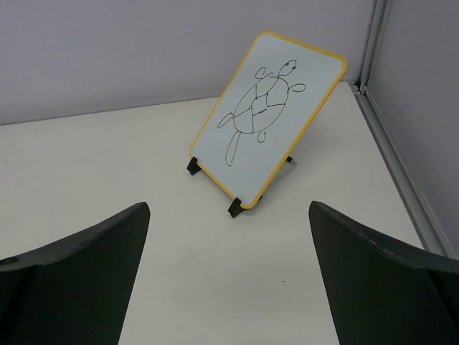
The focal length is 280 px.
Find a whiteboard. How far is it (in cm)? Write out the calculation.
Pixel: (285, 78)
Edge pixels: (215, 182), (307, 44)
Span in pixels = √((307 − 215)² + (182 − 44)²) = 166 px
True span ≈ 29.7 cm
Depth = focal length × true span ÷ span in pixels = 280 × 29.7 ÷ 166 = 50.1 cm
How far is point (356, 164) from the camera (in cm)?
55.6
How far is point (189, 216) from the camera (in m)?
0.541
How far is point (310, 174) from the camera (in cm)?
56.0
